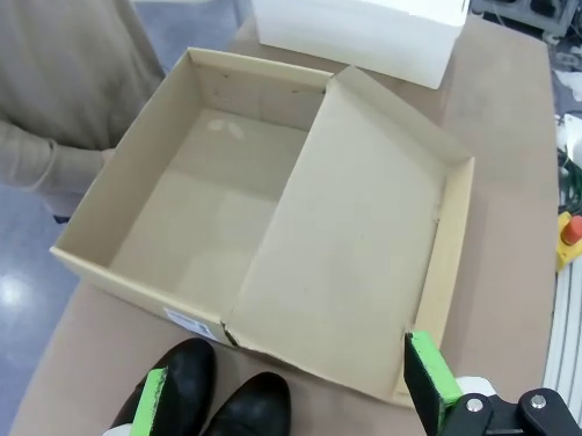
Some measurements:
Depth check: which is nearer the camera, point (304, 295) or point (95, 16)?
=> Point (304, 295)
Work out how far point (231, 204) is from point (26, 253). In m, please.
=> Roughly 1.366 m
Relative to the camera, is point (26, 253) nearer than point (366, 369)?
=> No
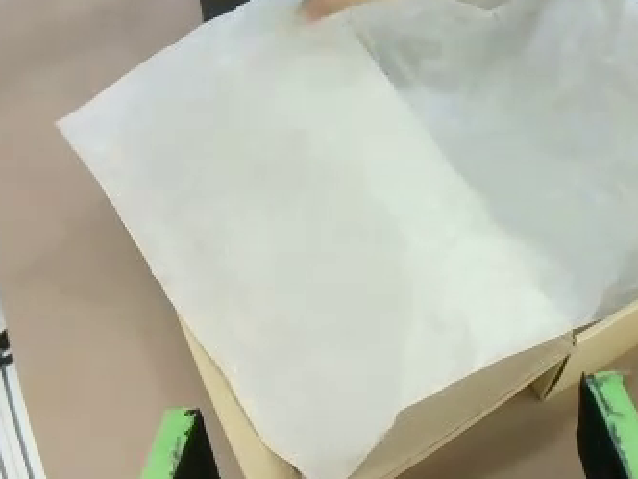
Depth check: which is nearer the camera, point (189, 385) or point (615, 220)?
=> Point (615, 220)
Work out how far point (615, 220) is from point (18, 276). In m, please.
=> Roughly 0.513 m
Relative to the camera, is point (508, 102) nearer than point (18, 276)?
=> Yes
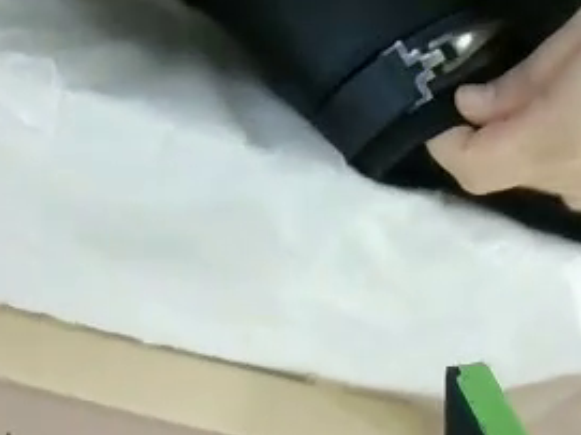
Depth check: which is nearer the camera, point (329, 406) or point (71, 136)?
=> Point (71, 136)
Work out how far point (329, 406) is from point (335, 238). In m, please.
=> Roughly 0.196 m
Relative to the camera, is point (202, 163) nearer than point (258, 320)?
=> Yes
